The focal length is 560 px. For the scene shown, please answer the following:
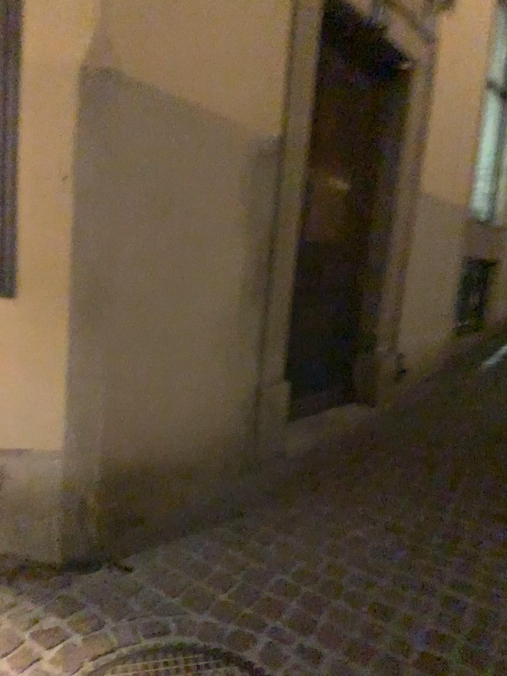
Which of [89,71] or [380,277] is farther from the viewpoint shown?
[380,277]

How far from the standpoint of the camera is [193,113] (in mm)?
1999

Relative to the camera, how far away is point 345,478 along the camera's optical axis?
2.79 meters

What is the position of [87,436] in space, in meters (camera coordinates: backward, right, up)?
(-1.93, -0.57, -0.36)

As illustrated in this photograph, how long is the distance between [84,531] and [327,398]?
195cm

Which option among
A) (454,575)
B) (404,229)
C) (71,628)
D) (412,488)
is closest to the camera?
(71,628)

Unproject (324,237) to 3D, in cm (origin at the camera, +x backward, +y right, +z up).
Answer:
(-324, 42, 54)

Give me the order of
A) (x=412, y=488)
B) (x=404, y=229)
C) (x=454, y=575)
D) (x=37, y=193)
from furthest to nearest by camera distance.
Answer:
(x=404, y=229)
(x=412, y=488)
(x=454, y=575)
(x=37, y=193)

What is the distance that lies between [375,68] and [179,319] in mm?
2162

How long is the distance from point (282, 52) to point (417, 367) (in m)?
2.62

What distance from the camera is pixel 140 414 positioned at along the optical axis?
205cm

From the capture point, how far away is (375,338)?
3.85 m

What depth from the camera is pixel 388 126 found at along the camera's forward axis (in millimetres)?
3607

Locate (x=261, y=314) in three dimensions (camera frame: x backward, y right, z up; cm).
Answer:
(-254, 4, 7)

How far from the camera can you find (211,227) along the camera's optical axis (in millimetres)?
2176

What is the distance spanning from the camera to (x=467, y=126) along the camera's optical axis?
13.4 feet

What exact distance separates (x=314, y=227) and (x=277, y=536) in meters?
1.67

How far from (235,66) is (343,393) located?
2276 millimetres

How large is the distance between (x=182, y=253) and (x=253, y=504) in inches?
45.4

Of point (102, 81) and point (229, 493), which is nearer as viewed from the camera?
point (102, 81)

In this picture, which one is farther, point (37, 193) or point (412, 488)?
point (412, 488)

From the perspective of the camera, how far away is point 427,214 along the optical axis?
13.0 feet

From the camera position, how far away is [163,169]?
194 centimetres
